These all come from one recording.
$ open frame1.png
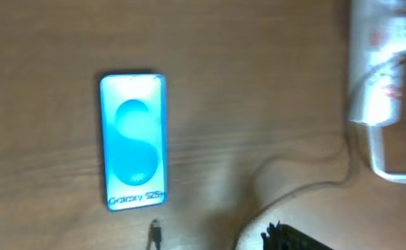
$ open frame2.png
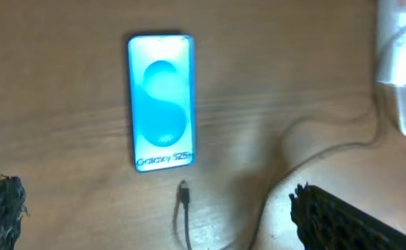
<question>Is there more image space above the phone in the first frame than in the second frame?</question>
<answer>yes</answer>
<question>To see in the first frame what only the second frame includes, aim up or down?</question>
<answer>down</answer>
